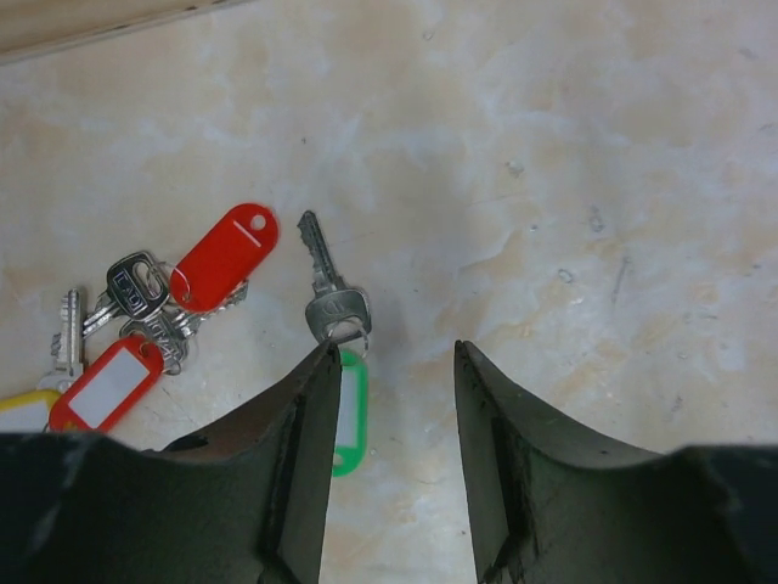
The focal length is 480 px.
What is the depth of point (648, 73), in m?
0.187
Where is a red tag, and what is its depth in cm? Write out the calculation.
Location: (241, 240)
Opposite edges: (180, 304), (270, 210)
Span in pixels = sqrt((270 - 180)^2 + (304 - 210)^2) = 130 px
Actual span ≈ 4.9 cm
Distance from the camera = focal length * actual span / span in pixels = 480 * 4.9 / 130 = 18.1 cm
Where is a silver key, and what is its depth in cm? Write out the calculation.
Location: (66, 343)
Opposite edges: (57, 389), (82, 301)
Span in pixels = sqrt((82 - 57)^2 + (389 - 301)^2) = 91 px
Actual span ≈ 3.5 cm
Distance from the camera = focal length * actual span / span in pixels = 480 * 3.5 / 91 = 18.5 cm
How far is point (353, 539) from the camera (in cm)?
18.6
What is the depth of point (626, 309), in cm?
18.7
